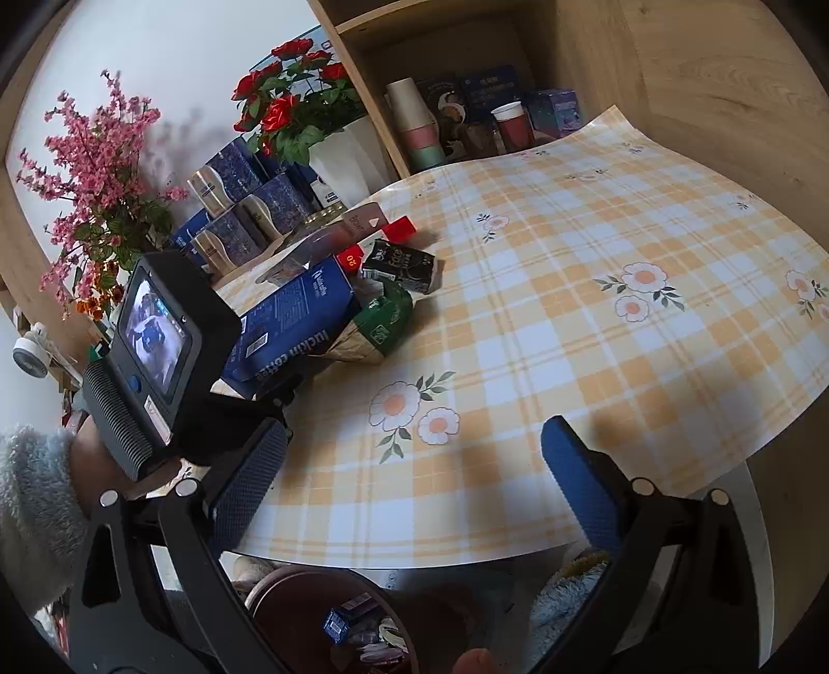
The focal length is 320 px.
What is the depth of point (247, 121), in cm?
45.5
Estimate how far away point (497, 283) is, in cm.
26.3
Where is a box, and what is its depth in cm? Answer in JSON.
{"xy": [306, 314], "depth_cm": 26.9}
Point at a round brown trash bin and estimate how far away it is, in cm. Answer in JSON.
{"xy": [300, 588], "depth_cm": 30.2}
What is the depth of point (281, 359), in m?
0.251
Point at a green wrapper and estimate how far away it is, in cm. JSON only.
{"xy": [375, 331], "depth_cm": 23.7}
